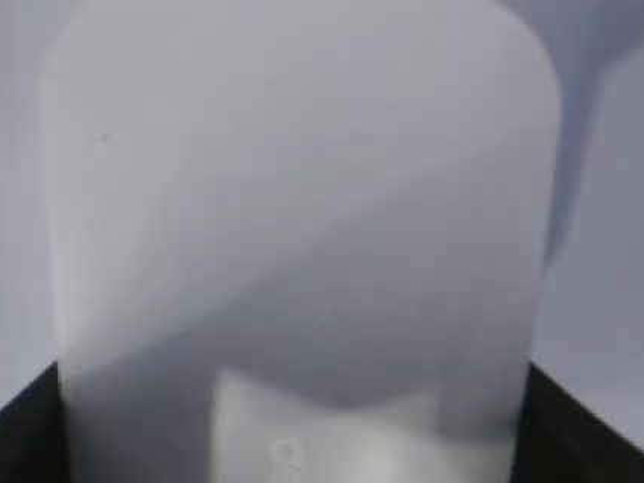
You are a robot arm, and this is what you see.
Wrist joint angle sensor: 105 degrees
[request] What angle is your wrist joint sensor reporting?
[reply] My wrist joint sensor is reporting 105 degrees.
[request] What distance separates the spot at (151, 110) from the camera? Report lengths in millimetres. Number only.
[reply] 87
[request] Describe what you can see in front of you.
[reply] A pale grey or whitish object with rounded upper corners fills most of the view, with a shadow across its lower part and a lighter patch with a faint mark at the bottom. Dark shapes are visible in both lower corners, and the background is a plain, pale bluish grey with a darker shadow at the upper right.
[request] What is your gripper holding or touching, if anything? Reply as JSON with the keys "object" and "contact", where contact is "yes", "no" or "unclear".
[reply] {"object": "pale grey object with rounded corners", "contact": "unclear"}
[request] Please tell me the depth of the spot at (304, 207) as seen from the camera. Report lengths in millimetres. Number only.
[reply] 91
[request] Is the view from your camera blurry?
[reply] Yes, the view is quite blurry.
